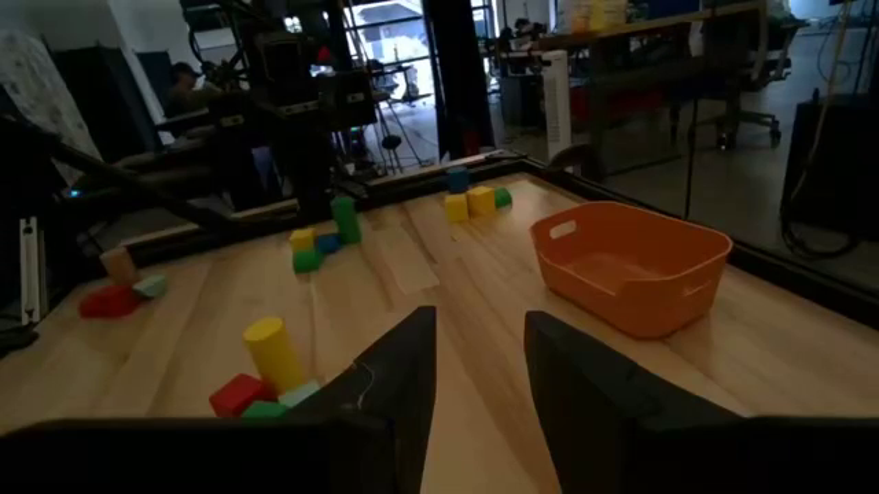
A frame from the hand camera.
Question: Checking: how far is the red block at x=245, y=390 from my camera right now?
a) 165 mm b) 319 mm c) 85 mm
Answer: b

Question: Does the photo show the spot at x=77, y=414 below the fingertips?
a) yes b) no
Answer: a

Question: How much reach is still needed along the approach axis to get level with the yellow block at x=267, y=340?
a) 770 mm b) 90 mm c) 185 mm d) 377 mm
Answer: c

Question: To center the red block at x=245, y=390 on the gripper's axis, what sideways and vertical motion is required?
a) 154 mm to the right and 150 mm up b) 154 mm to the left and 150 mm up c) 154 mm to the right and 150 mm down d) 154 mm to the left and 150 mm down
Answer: d

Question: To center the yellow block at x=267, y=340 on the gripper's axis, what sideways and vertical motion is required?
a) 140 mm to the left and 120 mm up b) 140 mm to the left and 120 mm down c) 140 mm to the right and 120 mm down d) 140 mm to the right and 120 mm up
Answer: b

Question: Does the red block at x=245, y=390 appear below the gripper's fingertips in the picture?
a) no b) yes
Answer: b

